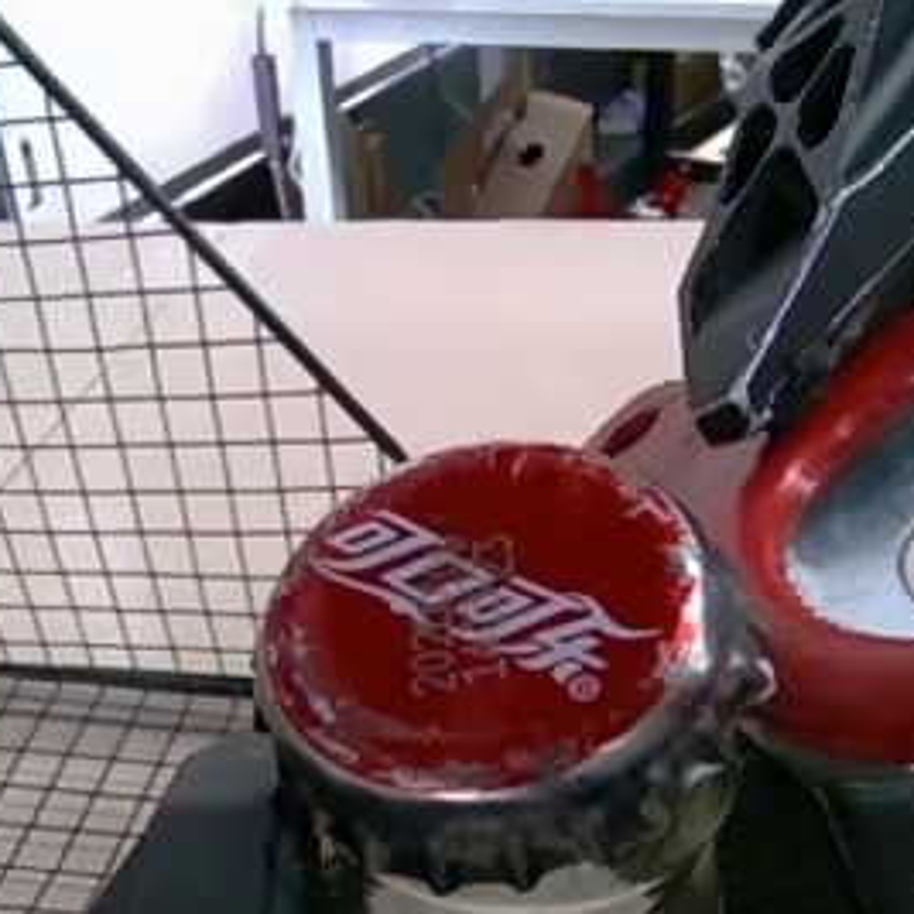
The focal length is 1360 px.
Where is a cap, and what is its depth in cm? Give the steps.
Position in the image: (508, 665)
Endpoints: (285, 766), (720, 565)
Size in pixels = √((720 - 285)² + (766 - 565)²) = 479 px
Real size ≈ 2.6 cm
Distance = focal length · real size / size in pixels = 1360 · 2.6 / 479 = 7.4 cm
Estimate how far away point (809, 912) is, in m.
0.07
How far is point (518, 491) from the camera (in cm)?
8.2
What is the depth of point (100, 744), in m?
0.34
